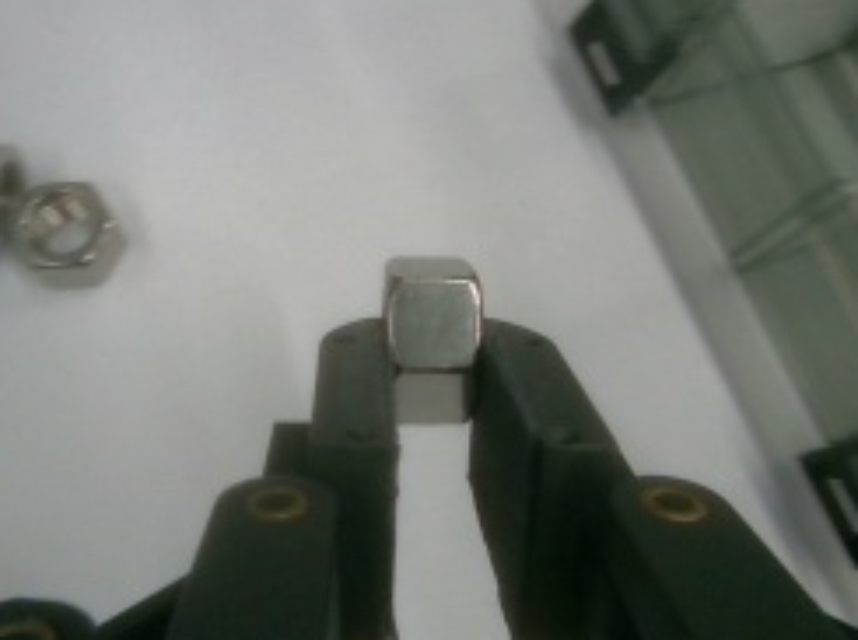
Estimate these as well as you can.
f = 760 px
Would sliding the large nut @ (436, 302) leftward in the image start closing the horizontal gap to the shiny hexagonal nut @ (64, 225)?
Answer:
yes
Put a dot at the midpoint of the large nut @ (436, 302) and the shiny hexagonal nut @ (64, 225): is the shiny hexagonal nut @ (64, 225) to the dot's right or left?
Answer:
left
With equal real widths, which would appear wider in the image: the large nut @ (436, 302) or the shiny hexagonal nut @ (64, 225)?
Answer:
the large nut
